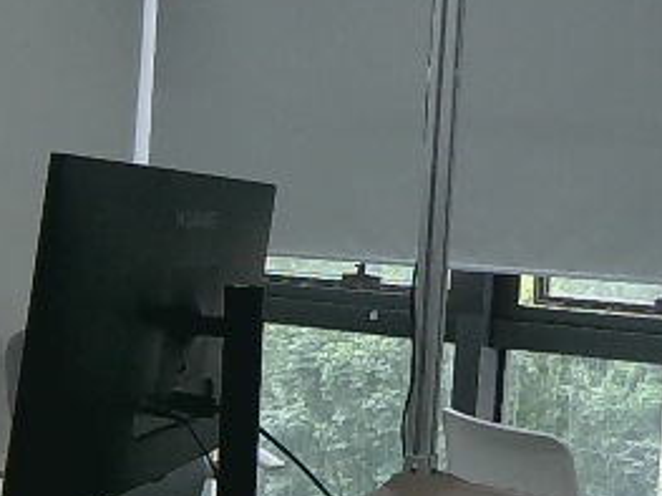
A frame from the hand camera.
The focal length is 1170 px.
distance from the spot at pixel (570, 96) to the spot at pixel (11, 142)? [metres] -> 1.19
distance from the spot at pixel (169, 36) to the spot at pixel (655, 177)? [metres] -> 1.24
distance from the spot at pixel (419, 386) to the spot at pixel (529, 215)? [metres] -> 1.22
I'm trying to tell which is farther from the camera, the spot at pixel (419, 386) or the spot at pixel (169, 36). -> spot at pixel (169, 36)
